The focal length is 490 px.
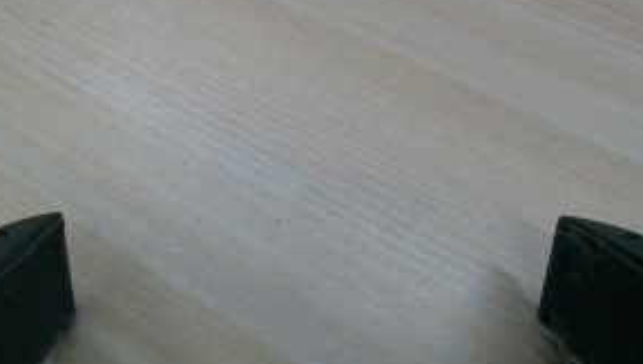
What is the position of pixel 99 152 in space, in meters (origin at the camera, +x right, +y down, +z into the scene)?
(-0.053, -0.007, 0.111)

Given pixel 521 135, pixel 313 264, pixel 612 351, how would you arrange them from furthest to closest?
pixel 521 135
pixel 313 264
pixel 612 351

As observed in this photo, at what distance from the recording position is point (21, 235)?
6.9 centimetres

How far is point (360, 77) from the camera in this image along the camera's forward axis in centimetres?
13.0

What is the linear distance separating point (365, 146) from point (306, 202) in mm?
21

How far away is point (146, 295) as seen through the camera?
97 mm

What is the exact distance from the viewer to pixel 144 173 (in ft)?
0.362

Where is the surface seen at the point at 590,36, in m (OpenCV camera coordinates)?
(0.074, -0.040, 0.145)

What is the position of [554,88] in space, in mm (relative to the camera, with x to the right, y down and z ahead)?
(60, -24, 135)

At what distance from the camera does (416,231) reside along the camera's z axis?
111mm

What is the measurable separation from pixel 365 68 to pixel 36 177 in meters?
0.087

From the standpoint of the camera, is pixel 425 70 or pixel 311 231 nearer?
pixel 311 231

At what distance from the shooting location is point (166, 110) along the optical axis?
0.119 meters

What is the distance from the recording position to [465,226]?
0.113 meters

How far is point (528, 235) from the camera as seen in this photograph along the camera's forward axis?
113 mm

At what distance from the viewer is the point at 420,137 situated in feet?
0.404

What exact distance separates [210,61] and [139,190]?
1.63 inches

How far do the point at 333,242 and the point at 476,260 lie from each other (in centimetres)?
3.1

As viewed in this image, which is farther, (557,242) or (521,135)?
(521,135)

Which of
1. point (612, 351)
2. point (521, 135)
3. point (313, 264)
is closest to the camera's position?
point (612, 351)

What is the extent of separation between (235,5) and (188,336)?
0.092 m

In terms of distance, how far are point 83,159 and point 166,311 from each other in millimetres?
43
